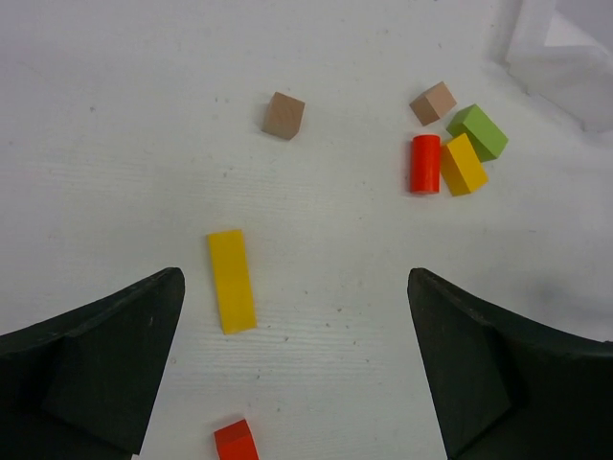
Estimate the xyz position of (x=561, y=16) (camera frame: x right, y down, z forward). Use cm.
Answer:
(27.6, -23.9, 40.9)

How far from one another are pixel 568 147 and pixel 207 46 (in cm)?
39.8

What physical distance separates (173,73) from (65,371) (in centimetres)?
25.5

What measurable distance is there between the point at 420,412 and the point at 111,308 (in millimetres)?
321

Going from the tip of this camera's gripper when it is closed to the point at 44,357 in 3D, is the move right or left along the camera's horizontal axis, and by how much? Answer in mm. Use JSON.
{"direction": "left", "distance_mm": 44}

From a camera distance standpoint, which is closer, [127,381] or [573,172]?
[127,381]

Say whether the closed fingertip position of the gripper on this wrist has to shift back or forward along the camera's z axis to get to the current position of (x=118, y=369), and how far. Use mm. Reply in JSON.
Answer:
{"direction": "back", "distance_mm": 48}

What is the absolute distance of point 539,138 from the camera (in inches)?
15.95

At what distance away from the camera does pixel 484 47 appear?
37.7cm

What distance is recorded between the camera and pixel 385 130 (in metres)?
0.335

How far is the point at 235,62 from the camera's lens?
0.963 ft

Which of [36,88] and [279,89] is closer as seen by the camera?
[36,88]

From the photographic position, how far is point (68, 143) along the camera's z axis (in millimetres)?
254

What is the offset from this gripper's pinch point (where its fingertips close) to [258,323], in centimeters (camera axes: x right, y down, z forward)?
(-3.4, 4.6, 14.4)

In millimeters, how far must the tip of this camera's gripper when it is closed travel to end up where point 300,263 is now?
157

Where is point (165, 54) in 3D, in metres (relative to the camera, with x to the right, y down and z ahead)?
(-0.111, -0.134, 0.277)

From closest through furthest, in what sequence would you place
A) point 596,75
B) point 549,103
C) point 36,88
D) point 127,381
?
point 127,381
point 36,88
point 596,75
point 549,103

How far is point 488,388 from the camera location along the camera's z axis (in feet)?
0.276

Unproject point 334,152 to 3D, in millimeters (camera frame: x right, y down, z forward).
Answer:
(19, -68, 318)

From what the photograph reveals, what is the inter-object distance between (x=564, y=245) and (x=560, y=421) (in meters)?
0.433

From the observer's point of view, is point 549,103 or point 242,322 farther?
point 549,103

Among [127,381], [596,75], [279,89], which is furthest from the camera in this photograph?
[596,75]

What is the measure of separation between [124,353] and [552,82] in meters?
0.435

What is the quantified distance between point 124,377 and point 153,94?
0.759 ft

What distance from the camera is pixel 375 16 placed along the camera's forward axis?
33.7cm

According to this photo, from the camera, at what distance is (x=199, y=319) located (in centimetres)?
27.8

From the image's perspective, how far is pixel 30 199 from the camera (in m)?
0.246
